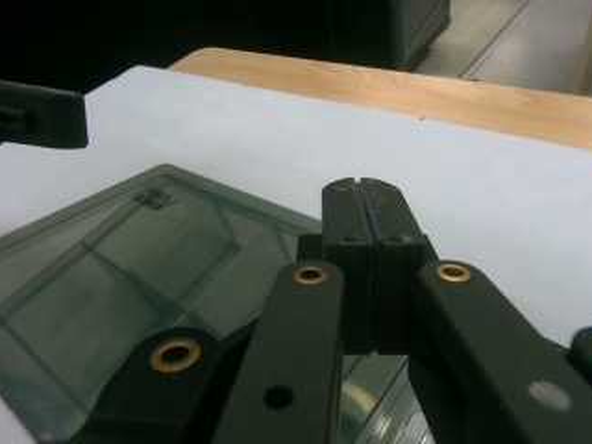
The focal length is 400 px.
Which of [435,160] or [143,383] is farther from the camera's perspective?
[435,160]

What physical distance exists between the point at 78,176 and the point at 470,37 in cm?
200.0

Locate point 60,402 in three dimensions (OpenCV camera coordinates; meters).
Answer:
(-0.117, 0.090, 0.211)

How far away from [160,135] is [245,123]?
0.09m

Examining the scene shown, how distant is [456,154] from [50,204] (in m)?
0.33

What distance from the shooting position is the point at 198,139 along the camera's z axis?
37.3 centimetres

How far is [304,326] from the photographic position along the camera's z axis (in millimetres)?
61

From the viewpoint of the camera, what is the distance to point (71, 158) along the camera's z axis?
40.4cm

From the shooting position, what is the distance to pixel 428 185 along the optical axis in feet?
0.86

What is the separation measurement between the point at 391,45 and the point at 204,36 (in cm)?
66.5

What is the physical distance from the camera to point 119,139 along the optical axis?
1.336ft

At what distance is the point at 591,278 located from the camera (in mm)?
190

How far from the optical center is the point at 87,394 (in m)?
0.21

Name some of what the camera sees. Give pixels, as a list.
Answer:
- box (123, 269)

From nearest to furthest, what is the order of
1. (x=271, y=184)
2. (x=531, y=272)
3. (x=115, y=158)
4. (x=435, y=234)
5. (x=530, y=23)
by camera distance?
(x=531, y=272)
(x=435, y=234)
(x=271, y=184)
(x=115, y=158)
(x=530, y=23)

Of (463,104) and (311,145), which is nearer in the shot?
(311,145)

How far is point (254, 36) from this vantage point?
117.5cm

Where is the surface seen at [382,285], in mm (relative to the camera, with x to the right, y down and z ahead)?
(17, 13, 80)
